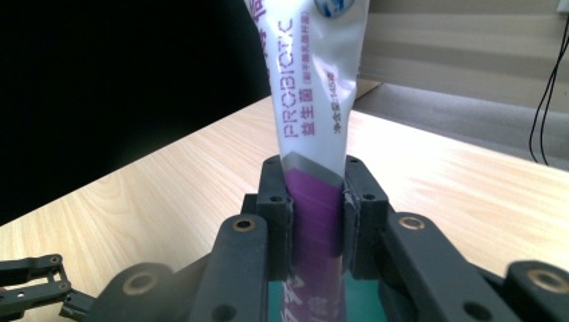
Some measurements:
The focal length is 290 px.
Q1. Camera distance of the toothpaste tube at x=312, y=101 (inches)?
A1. 3.0 in.

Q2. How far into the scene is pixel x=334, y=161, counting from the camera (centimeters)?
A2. 8.2 cm.

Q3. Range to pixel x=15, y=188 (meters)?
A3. 0.537 m.

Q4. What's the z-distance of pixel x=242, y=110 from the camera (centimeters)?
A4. 53.7 cm.

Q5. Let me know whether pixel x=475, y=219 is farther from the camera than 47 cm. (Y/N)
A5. N.

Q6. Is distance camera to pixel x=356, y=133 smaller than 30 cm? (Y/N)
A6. N.

